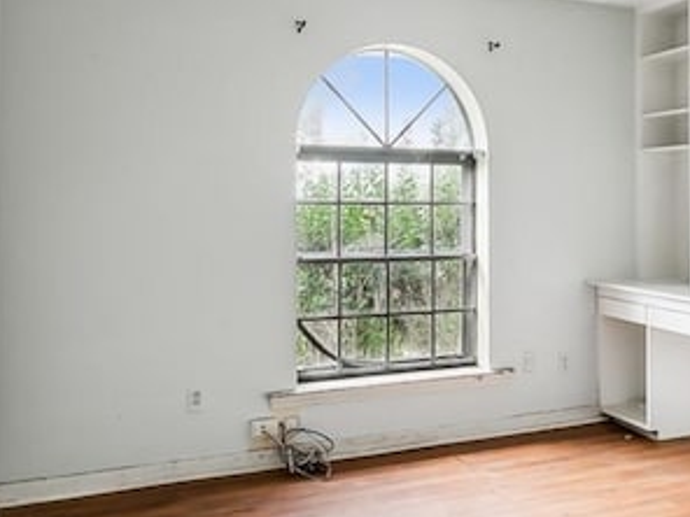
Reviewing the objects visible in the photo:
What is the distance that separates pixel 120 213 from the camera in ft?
11.1

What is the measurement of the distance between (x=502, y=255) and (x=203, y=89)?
188cm

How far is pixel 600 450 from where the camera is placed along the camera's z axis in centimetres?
390

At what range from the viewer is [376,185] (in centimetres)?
395

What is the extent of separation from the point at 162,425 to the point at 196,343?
401 mm

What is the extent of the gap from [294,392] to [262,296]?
0.50 meters

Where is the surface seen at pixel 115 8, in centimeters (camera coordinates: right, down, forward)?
(-105, -116, 330)

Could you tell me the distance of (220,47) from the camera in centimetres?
348

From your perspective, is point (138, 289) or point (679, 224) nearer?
point (138, 289)

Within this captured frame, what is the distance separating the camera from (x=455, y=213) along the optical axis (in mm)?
4167

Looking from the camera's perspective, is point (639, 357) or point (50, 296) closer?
point (50, 296)

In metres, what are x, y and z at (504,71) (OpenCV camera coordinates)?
(0.92, -1.09, 4.06)

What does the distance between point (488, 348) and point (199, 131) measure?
78.1 inches

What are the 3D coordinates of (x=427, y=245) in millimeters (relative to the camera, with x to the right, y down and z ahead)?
(474, -83, 4095)

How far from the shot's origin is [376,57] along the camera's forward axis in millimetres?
3897

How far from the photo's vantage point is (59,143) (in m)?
3.27

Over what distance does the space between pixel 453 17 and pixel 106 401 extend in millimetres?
2640

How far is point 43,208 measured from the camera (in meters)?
3.27

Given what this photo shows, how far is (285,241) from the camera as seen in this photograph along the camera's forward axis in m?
3.65

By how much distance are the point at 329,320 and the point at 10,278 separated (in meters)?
1.54
